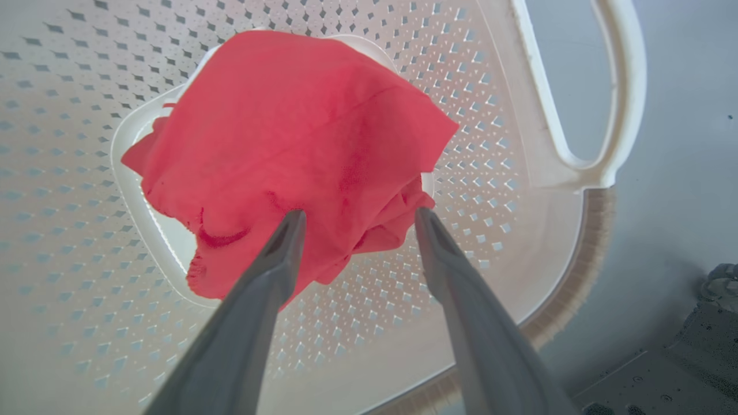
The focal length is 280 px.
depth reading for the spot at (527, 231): 173 millimeters.
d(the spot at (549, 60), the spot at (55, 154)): 399 millimeters.
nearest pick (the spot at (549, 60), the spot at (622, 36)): The spot at (622, 36).
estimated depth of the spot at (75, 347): 145 millimeters.
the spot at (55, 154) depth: 167 millimeters.
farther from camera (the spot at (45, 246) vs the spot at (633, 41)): The spot at (45, 246).
